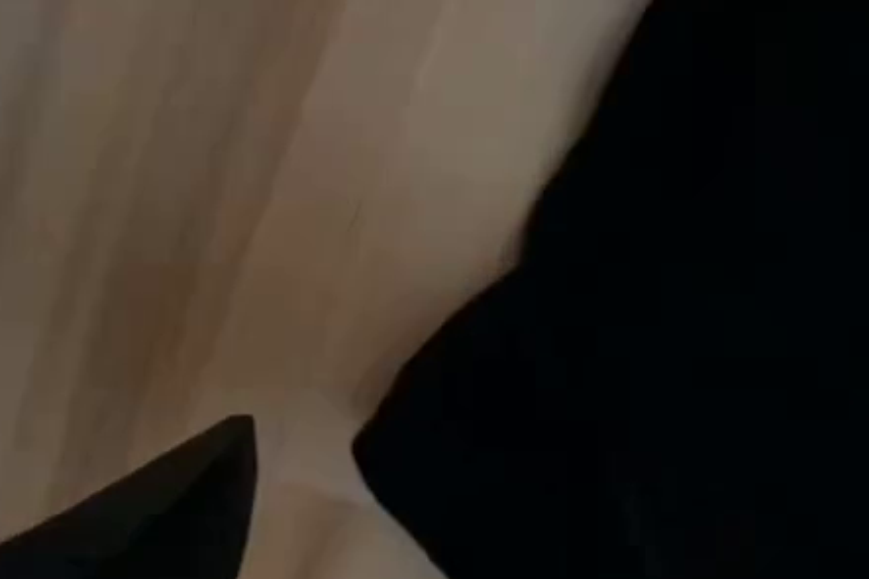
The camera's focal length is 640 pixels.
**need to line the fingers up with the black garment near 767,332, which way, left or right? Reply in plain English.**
In the photo, the black garment near 767,332 is found to the right of the gripper.

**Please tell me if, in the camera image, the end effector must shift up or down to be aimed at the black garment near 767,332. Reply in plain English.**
In the camera picture, the vertical way to aim at the black garment near 767,332 is up.

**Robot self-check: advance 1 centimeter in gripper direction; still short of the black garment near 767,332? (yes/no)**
yes

